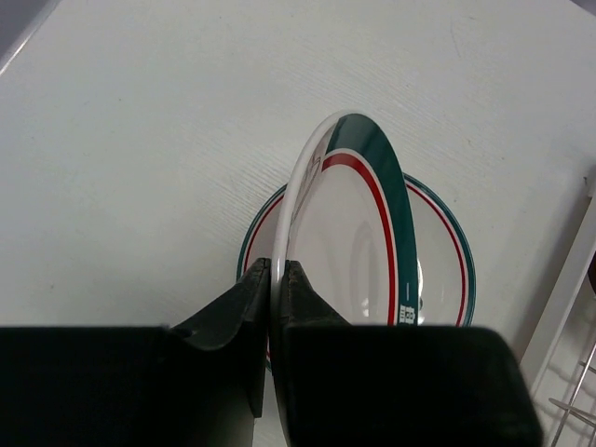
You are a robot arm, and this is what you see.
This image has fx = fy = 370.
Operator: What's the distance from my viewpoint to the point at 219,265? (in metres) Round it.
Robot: About 0.31 metres from the camera.
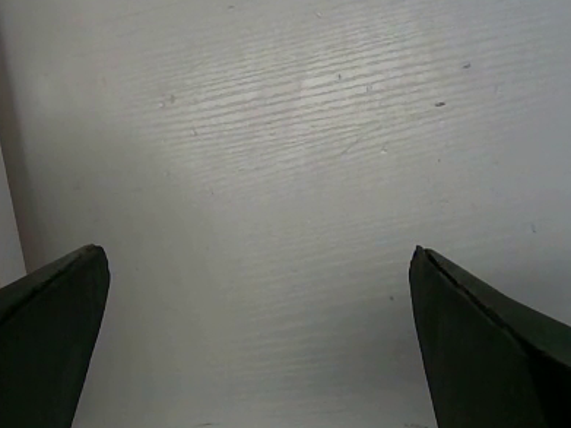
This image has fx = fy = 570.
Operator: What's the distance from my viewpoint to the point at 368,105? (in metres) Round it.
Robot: About 0.28 metres from the camera.
